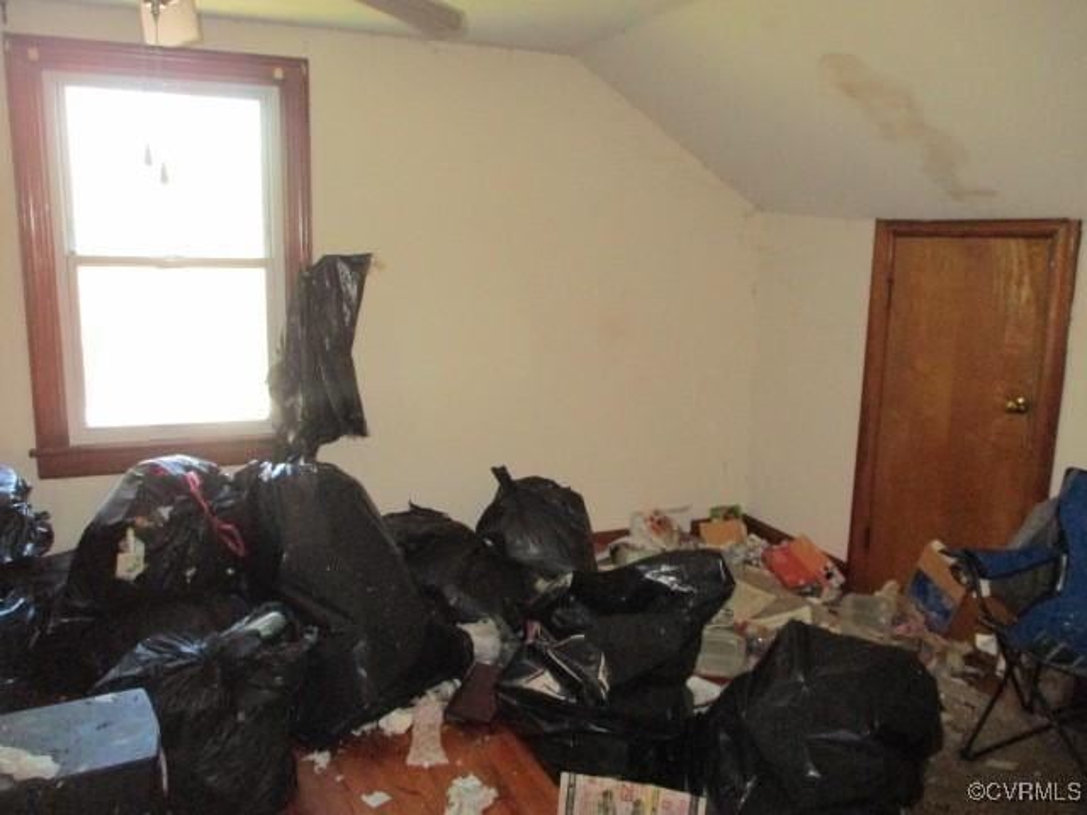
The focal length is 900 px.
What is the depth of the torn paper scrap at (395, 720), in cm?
238.1
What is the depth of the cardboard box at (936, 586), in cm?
315.2
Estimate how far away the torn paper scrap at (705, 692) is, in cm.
273.0
